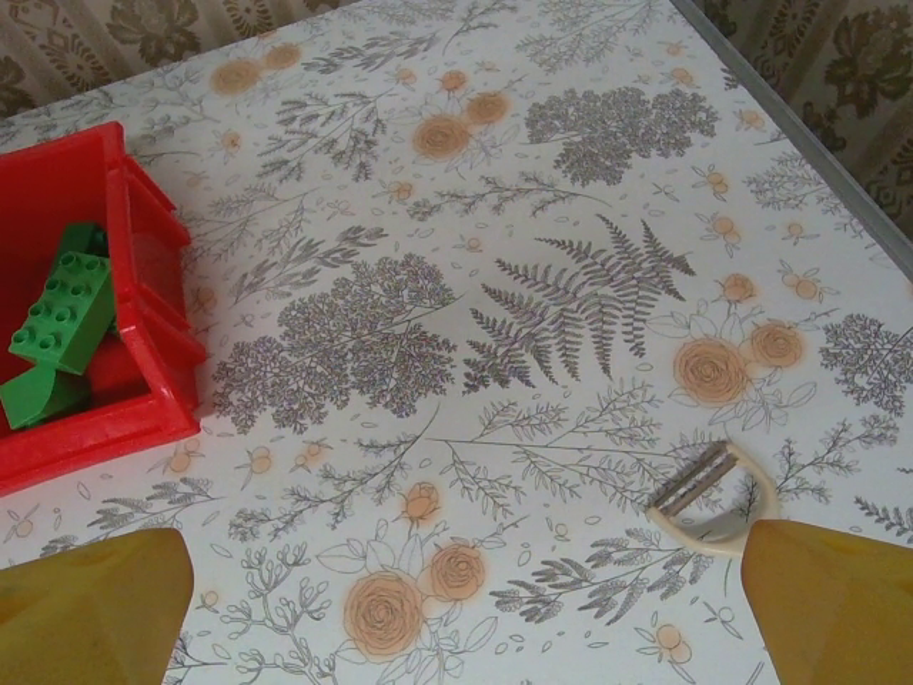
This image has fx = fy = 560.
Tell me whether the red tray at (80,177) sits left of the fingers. Yes.
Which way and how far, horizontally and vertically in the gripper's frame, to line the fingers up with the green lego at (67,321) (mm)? 207 millimetres to the left; 41 millimetres down.
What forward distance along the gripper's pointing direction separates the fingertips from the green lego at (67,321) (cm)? 20.0 centimetres.
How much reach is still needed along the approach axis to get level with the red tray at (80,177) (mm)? 273 millimetres.
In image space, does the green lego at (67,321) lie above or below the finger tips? Above.
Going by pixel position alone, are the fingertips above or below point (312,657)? Above.
